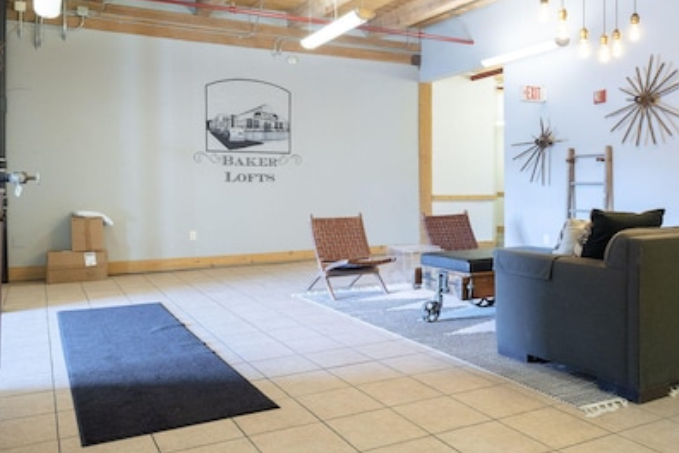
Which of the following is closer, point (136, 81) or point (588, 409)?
point (588, 409)

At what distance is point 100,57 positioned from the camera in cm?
750

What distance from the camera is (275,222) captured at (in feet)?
27.9

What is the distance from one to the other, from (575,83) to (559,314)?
425 centimetres

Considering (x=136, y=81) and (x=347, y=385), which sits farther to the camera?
(x=136, y=81)

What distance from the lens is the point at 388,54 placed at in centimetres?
928

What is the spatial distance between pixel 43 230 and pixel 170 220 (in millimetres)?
1451

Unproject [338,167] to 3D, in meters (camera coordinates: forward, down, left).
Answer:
(8.94, -0.87, 0.01)

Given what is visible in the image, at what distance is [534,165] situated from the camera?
24.0 ft

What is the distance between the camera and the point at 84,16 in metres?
7.31

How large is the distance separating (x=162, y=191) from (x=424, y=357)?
5.06 m

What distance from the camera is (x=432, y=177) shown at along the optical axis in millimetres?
9819

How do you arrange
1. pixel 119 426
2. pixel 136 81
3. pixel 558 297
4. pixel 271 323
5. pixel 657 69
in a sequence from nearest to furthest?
pixel 119 426 → pixel 558 297 → pixel 271 323 → pixel 657 69 → pixel 136 81

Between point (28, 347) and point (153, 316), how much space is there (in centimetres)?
107

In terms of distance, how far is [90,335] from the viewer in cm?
450

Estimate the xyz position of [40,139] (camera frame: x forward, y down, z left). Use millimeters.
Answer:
(7233, -1013, 3492)

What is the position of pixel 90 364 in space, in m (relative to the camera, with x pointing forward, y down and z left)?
(3.78, 0.85, 1.53)

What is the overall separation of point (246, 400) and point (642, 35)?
5.29 metres

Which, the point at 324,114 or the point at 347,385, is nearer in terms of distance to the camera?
the point at 347,385

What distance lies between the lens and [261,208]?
330 inches

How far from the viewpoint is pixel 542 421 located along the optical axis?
108 inches

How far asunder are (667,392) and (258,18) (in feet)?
23.2

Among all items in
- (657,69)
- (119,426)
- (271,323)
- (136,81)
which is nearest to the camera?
(119,426)
